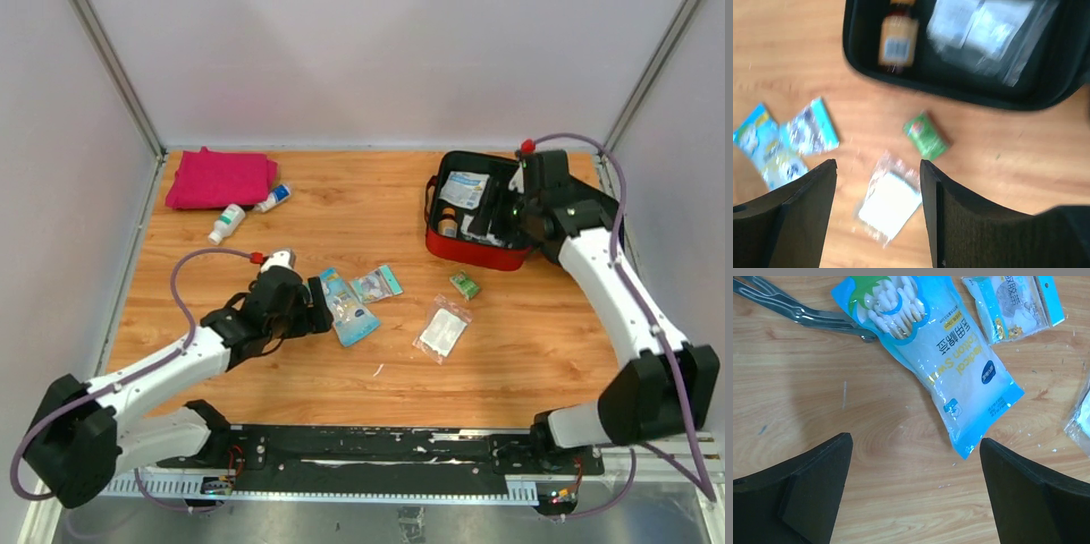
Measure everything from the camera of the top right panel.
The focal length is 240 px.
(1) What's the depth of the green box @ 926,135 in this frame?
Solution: 12 inches.
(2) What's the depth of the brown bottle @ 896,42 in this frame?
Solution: 11 inches.
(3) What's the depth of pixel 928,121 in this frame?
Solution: 12 inches.
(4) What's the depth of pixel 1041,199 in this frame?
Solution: 12 inches.
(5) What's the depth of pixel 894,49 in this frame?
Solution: 11 inches.
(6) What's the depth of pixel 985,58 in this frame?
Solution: 12 inches.
